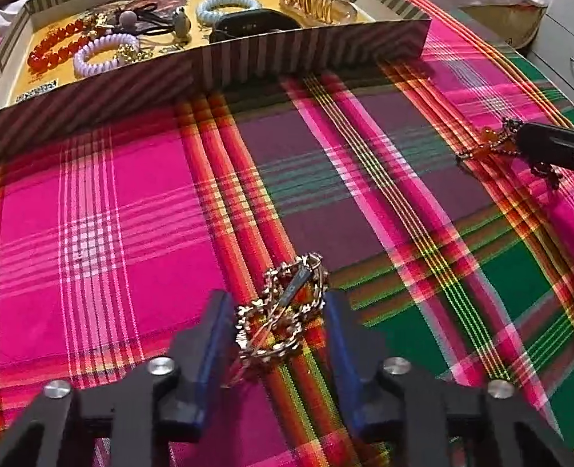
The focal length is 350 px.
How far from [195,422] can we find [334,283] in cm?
8.5

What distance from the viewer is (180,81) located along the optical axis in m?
0.18

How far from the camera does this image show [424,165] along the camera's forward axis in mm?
176

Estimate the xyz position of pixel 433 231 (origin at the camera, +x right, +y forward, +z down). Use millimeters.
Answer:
(69, 155, 0)

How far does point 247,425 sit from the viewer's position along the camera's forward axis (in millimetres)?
109

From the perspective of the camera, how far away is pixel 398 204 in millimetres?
162

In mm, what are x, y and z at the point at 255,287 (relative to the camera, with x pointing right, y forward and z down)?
(-12, 136, 21)

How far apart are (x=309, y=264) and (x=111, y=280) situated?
0.08 meters

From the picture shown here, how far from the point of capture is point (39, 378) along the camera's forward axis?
10.7cm

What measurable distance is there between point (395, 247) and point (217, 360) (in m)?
0.10

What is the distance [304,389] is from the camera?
4.60 inches

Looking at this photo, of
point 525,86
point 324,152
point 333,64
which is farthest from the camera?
point 525,86

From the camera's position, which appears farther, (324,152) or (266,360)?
(324,152)

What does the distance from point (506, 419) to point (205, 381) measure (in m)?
0.07

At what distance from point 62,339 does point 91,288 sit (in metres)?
0.03

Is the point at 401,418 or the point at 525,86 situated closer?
the point at 401,418

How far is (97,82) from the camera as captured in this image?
154mm

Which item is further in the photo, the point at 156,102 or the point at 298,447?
the point at 156,102

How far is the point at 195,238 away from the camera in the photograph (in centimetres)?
14.6

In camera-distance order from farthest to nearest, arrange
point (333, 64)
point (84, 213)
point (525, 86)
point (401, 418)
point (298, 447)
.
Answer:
point (525, 86) → point (333, 64) → point (84, 213) → point (298, 447) → point (401, 418)

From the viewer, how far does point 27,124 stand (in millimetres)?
152

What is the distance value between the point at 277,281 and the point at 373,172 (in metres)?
0.08

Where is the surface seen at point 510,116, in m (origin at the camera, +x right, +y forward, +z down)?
(0.167, 0.211, -0.083)
